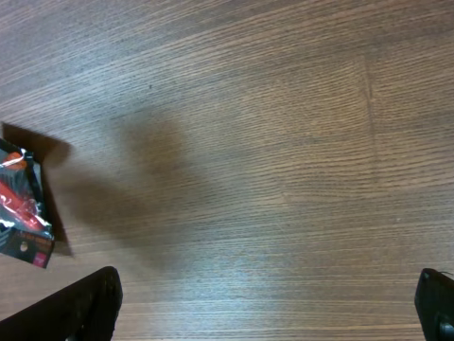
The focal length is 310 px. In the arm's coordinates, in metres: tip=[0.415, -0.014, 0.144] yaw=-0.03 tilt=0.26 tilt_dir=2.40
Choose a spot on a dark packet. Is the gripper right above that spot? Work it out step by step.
Dark packet: at (24, 240)
Where the gripper would land: (309, 165)
Offset right in the image ≈ -0.302 m
Offset up in the image ≈ -0.100 m
Image right, in the arm's axes = (cos(yaw), sin(yaw)) = (cos(-0.03), sin(-0.03)) = (1.000, -0.030)
Image up, in the arm's axes = (-sin(yaw), cos(yaw)) = (0.030, 1.000)
Move = offset right × image right + offset up × image up = -0.302 × (1.000, -0.030) + (-0.100) × (0.030, 1.000) = (-0.305, -0.091) m
Goal = tip + move = (0.415, -0.014) + (-0.305, -0.091) = (0.110, -0.105) m
Length of the move = √((-0.305)² + (-0.091)²) = 0.318 m
Lined up (within 0.02 m)? 0.318 ≥ 0.02, so no
